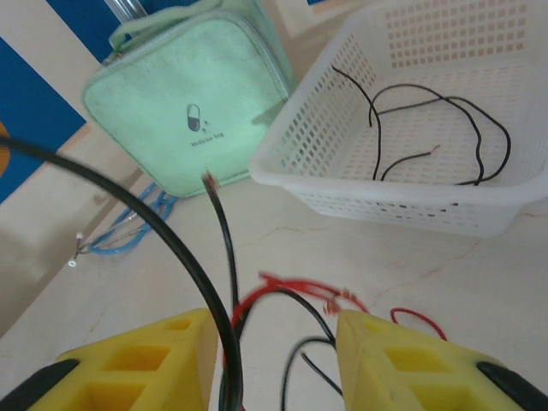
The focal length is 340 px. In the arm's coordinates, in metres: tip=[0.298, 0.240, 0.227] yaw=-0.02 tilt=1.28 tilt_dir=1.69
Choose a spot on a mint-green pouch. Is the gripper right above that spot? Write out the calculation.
Mint-green pouch: at (187, 94)
Spot straight below the gripper: below the picture
Gap right in the picture: about -0.146 m
Gap up in the picture: about 0.350 m
Picture right, in the arm's axes = (cos(yaw), sin(yaw)) = (cos(-0.02), sin(-0.02)) = (1.000, -0.020)
Picture up, in the arm's axes = (-sin(yaw), cos(yaw)) = (0.020, 1.000)
Move = gap right * picture right + gap up * picture up = -0.146 * (1.000, -0.020) + 0.350 * (0.020, 1.000) = (-0.139, 0.353) m
Target = tip + move = (0.298, 0.240) + (-0.139, 0.353) = (0.159, 0.593) m
Length of the move = sqrt((-0.139)^2 + 0.353^2) = 0.379 m
Lined up (within 0.02 m)? 0.379 >= 0.02, so no
